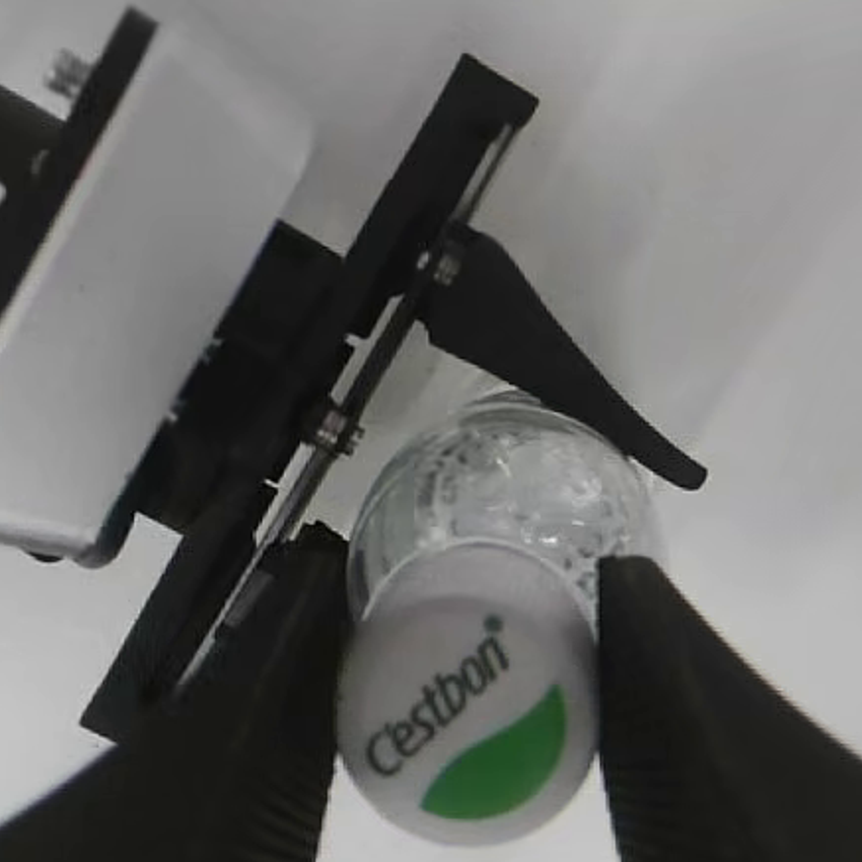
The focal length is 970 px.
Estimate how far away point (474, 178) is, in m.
0.189
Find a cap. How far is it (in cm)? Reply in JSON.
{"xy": [466, 699], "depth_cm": 9.7}
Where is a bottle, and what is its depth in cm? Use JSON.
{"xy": [440, 636], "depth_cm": 9.6}
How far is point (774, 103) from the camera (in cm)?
25.7
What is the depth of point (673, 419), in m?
0.268
